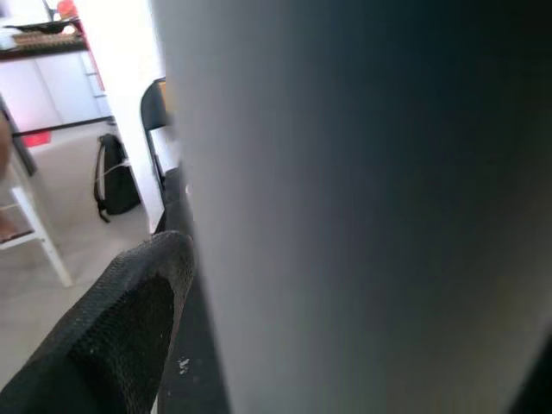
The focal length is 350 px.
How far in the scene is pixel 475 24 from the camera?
0.038 m

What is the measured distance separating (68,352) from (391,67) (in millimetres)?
62

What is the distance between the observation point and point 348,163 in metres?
0.045

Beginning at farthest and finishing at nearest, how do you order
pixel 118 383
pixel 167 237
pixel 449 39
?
pixel 167 237
pixel 118 383
pixel 449 39

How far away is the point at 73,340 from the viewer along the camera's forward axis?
0.057m

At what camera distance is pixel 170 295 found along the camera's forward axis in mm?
78

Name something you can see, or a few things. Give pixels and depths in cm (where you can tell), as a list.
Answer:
- leg (363,207): 4.7 cm
- black backpack (116,186)

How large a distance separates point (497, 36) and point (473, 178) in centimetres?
1.6

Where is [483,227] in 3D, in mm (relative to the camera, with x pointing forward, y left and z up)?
(48, -28, -3)

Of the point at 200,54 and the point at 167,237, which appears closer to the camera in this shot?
the point at 200,54

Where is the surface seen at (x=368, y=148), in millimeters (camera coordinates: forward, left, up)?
(44, -11, 7)

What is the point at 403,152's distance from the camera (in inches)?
1.72

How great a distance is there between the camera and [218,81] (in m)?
0.046

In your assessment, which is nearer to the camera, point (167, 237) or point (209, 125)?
point (209, 125)

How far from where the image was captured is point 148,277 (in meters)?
0.071

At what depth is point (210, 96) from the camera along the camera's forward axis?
48 mm

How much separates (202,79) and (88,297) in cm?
4.7
